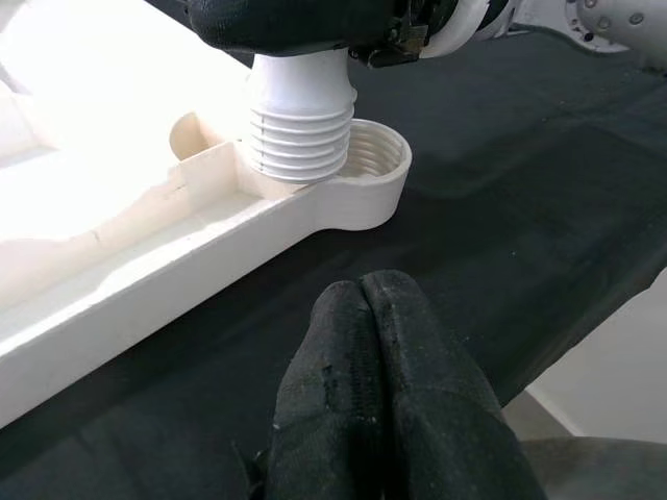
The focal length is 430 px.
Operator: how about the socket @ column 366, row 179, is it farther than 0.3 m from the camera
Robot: No.
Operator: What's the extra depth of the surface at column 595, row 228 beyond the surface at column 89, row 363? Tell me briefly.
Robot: Something like 0.103 m.
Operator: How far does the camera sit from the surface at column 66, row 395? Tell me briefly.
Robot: The camera is 0.186 m from the surface at column 66, row 395.
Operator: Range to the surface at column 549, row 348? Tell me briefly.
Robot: Looks like 0.238 m.
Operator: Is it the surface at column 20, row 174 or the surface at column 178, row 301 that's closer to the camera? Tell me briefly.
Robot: The surface at column 178, row 301 is closer.
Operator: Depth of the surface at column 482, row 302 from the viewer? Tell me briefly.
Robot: The camera is 0.245 m from the surface at column 482, row 302.
